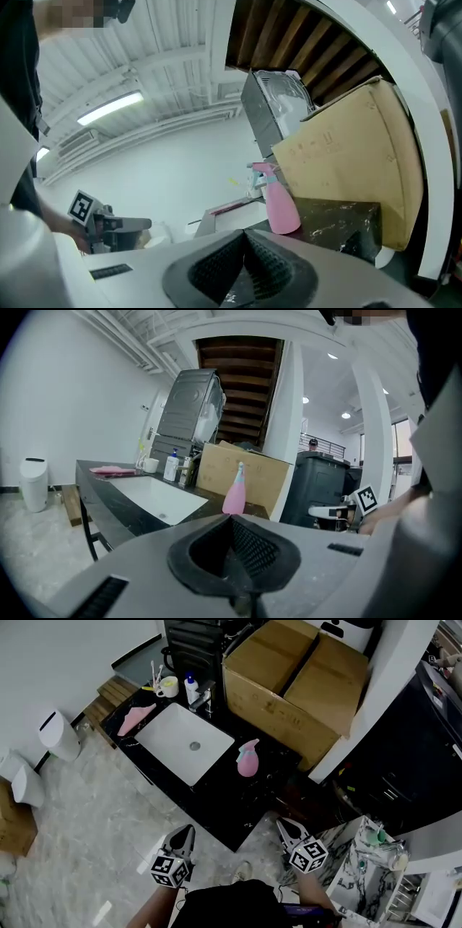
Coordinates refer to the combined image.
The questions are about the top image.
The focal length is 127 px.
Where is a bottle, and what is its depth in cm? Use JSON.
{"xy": [281, 204], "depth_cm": 30.5}
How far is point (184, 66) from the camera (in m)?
1.584
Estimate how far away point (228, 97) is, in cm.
233.3
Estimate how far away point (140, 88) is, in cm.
141.1
